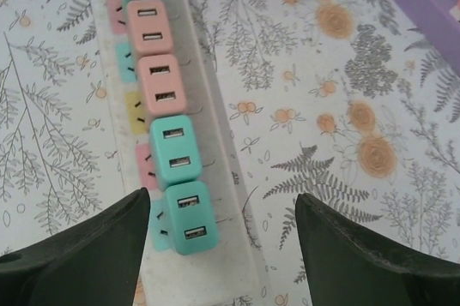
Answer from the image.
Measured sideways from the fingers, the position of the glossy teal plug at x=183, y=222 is 22mm to the left.
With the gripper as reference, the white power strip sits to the left.
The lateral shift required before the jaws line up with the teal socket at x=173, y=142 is 30mm to the left.
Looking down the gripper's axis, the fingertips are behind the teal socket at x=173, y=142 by 55mm.
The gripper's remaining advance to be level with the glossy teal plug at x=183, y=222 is 13mm.
